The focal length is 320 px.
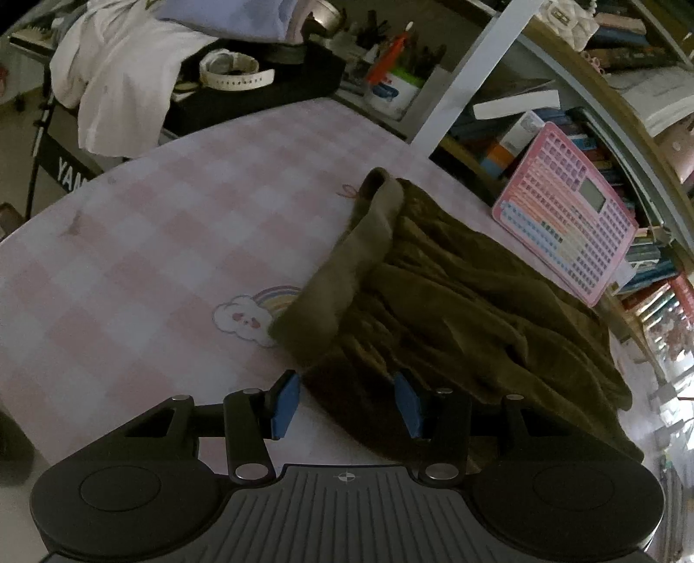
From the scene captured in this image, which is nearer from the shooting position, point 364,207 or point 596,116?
point 364,207

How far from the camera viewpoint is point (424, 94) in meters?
0.489

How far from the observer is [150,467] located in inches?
2.12

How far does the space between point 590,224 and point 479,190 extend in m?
0.227

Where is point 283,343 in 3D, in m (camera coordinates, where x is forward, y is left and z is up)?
(0.172, 0.035, -0.024)

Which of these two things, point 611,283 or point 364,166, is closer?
point 364,166

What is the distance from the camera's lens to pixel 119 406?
120 mm

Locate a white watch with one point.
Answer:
(234, 74)

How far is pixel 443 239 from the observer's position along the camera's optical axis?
0.291m

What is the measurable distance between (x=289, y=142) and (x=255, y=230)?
15.6 centimetres

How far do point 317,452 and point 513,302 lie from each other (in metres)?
0.222

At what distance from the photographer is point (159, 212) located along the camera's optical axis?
0.634 ft

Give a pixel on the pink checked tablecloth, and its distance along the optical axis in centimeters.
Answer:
(174, 243), 18.7 centimeters

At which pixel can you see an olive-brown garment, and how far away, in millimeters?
(469, 312), 228 millimeters

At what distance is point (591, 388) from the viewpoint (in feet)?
0.906

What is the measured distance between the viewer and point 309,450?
15.5cm

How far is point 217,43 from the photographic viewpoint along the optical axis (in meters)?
0.290

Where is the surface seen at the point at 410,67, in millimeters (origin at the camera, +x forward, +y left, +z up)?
(533, -129, 474)

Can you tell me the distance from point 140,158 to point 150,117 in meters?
0.098

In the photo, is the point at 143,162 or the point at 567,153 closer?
the point at 143,162

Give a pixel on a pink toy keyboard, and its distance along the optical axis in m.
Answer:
[568,230], 0.467 m
